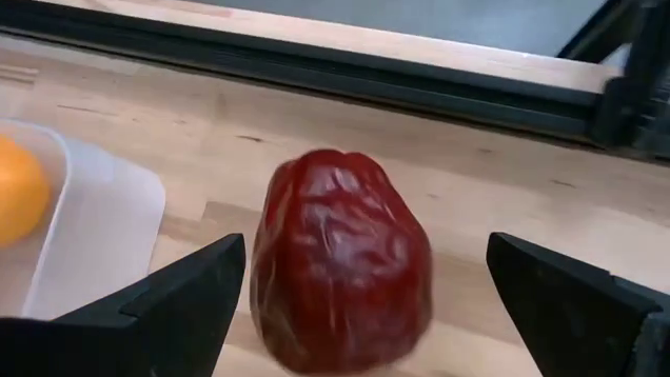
Tell me how far into the scene the black rail at <314, 78> sits, measured from the camera. (Unit: centimetres) Just the number. 18.3
When you look at this picture and think about how far things are from the camera, which would you say is nearer, pixel <269, 222> or pixel <563, 192>? pixel <269, 222>
How much distance separates the camera from pixel <109, 18>? (Unit: centimetres) Just the number. 21.1
